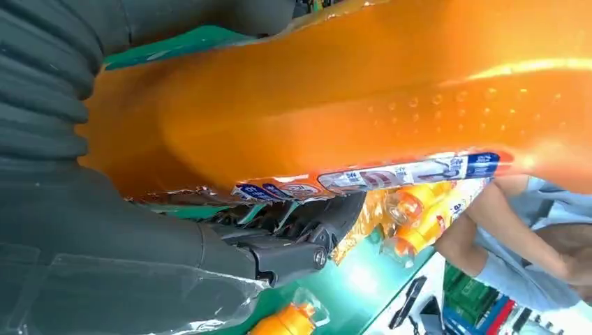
The spot at pixel (472, 284) — depth in inches?
=> 83.6
The spot at pixel (468, 283) — depth in inches?
=> 84.1
The spot at pixel (218, 34) — depth in inches?
=> 9.1
The spot at pixel (422, 220) — depth in inches?
=> 19.4
